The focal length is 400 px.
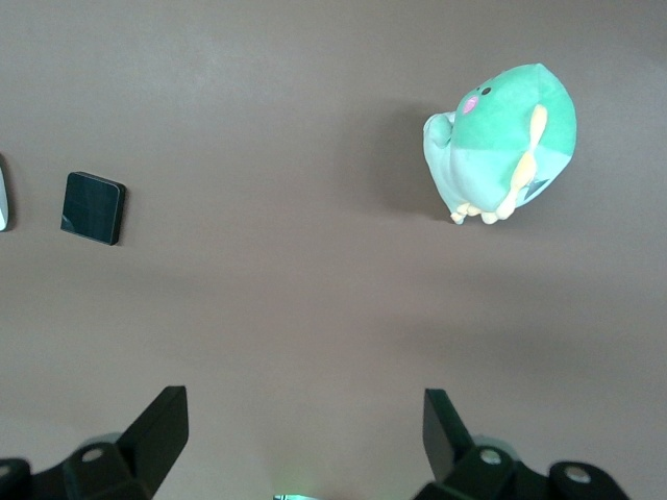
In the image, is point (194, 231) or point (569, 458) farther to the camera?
point (569, 458)

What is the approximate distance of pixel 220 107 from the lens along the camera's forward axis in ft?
1.66

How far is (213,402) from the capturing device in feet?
1.98

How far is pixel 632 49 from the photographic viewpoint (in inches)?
18.24

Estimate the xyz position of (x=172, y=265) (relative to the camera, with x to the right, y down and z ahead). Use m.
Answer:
(-0.227, 0.019, 0.558)

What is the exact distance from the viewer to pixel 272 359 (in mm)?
581

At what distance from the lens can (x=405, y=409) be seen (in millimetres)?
586

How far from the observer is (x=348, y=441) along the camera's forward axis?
1.981 ft

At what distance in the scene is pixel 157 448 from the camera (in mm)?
126

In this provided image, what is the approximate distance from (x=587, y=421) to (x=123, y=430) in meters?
0.69

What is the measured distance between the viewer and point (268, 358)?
58.1cm

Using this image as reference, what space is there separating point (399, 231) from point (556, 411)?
1.136 feet

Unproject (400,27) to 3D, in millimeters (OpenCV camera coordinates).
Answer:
(76, -265, 473)

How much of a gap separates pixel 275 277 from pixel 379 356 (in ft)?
0.60

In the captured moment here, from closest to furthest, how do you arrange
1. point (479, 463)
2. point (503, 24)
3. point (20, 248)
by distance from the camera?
point (479, 463), point (503, 24), point (20, 248)

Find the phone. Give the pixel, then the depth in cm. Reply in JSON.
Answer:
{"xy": [92, 206], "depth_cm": 52.8}

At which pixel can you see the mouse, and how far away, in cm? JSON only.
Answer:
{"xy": [2, 193], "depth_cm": 54.3}

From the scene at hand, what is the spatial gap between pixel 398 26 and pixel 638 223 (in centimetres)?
38.7

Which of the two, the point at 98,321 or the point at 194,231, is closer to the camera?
the point at 194,231
